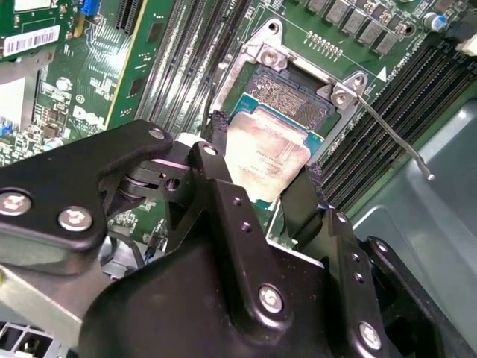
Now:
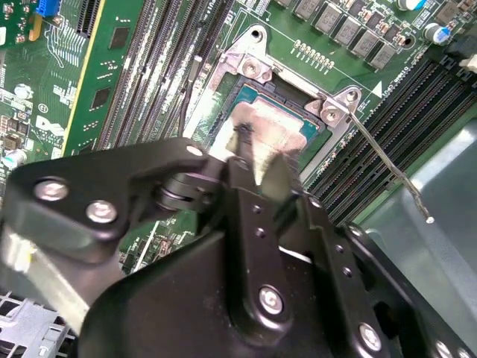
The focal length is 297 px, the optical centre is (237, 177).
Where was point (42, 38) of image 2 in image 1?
[82, 35]
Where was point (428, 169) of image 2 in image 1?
[430, 147]
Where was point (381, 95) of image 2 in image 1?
[385, 79]
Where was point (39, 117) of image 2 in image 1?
[76, 107]
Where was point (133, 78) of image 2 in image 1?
[162, 69]
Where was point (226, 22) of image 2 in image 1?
[246, 16]
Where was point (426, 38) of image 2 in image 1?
[425, 26]
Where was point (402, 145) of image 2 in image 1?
[405, 126]
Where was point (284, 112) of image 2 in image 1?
[297, 98]
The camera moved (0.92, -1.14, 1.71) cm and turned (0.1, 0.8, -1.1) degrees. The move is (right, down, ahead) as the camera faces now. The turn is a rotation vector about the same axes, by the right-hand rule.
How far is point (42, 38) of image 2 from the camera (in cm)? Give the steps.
Match in image 1: (82, 35)
Lens distortion: small
Corrected for the turn = (82, 35) rotated by (-0.1, -0.8, 1.1) degrees = (80, 32)
Parallax in x = 80 - 42 = 38 px
Pixels from centre = 80 - 237 = -157 px
Depth = (focal length × move right - pixels from centre × move ahead) / parallax = (297 × 0.92 - (-157) × 1.71) / 38 = (273.24 - (-268.47)) / 38 = 541.71 / 38 = 14.3 cm
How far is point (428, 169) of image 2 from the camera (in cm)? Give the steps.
Match in image 1: (430, 147)
Lens distortion: small
Corrected for the turn = (430, 147) rotated by (-0.1, -0.8, 1.1) degrees = (425, 151)
Parallax in y = 151 - 169 = -18 px
Pixels from centre = 151 - 177 = -26 px
Depth = (focal length × move down - pixels from centre × move ahead) / parallax = (297 × (-1.14) - (-26) × 1.71) / (-18) = (-338.58 - (-44.46)) / (-18) = -294.12 / (-18) = 16.3 cm
